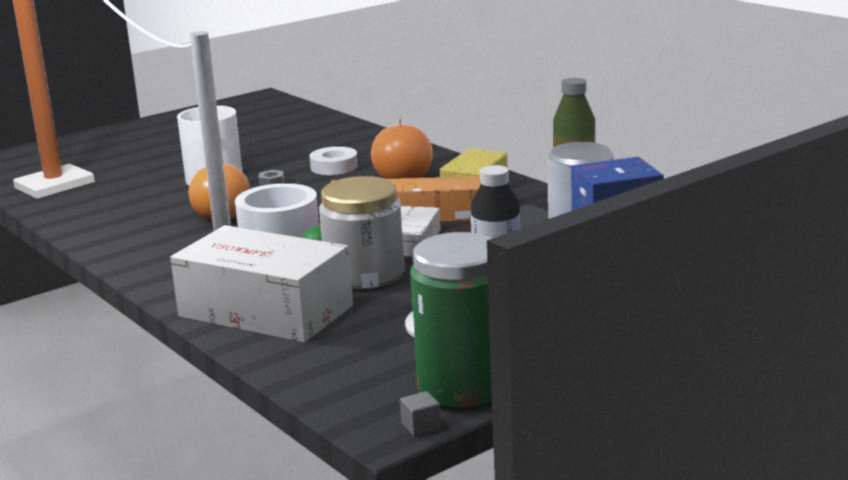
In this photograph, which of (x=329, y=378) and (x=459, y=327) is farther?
(x=329, y=378)

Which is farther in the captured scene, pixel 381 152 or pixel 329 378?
pixel 381 152

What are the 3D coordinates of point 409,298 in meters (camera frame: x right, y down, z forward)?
(-0.015, 0.062, 1.327)

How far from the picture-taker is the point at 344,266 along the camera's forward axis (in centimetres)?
128.9

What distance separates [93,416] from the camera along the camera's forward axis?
2750mm

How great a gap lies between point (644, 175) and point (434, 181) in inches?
14.01

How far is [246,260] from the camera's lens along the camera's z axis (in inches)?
49.86

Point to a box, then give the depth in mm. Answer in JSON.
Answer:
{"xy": [263, 282], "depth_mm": 1238}

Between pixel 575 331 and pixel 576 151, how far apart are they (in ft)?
1.949

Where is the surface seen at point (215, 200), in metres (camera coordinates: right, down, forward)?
(-0.234, -0.044, 1.403)

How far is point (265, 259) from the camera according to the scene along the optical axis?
126.6 cm

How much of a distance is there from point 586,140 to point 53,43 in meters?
2.098

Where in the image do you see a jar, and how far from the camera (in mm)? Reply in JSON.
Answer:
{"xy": [365, 228], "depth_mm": 1317}

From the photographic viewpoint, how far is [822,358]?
104.0 cm

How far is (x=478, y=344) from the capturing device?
42.33 inches

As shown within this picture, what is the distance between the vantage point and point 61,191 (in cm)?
170.3

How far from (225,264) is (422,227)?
0.882ft

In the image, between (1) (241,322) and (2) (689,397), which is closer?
(2) (689,397)

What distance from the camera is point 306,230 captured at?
4.862ft
